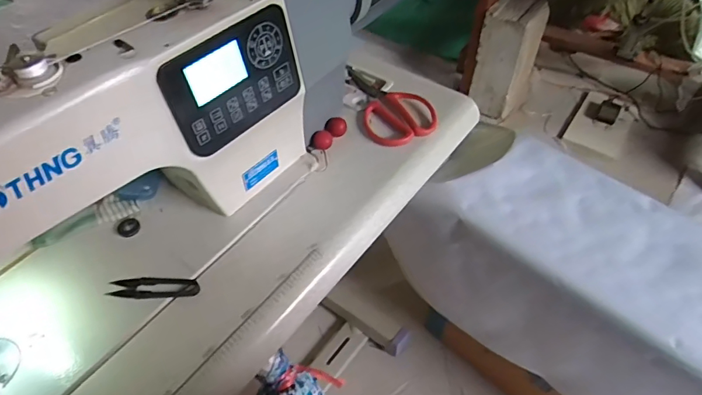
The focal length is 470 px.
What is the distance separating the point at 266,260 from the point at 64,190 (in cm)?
20.9

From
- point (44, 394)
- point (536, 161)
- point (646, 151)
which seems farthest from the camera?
point (646, 151)

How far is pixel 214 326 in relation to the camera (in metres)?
0.47

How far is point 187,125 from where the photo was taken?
43.4 cm

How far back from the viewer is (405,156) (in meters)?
0.61

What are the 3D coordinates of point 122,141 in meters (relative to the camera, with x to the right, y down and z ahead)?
(-0.193, -0.047, 0.397)

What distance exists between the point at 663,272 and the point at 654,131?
0.91 m

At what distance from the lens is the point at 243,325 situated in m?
0.47

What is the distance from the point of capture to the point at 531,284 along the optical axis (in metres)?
0.79

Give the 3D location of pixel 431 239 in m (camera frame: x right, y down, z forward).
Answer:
(0.158, 0.082, 0.915)

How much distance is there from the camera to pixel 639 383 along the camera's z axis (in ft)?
2.36

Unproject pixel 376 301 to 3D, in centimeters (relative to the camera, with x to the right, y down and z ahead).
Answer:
(6.8, 27.8, 124.7)

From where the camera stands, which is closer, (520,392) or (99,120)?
(99,120)

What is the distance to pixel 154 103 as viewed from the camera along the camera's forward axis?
405 mm

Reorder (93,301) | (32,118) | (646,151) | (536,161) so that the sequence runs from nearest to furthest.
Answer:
(32,118), (93,301), (536,161), (646,151)

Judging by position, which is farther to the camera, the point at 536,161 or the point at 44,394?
the point at 536,161

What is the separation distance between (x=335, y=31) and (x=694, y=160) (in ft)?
4.34

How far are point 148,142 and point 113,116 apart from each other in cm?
3.9

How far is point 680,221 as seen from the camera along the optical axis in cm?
74.0

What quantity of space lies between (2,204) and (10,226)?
0.02m

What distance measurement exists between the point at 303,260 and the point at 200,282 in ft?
0.36

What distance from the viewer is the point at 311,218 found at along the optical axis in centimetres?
55.4

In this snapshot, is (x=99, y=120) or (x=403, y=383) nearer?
(x=99, y=120)
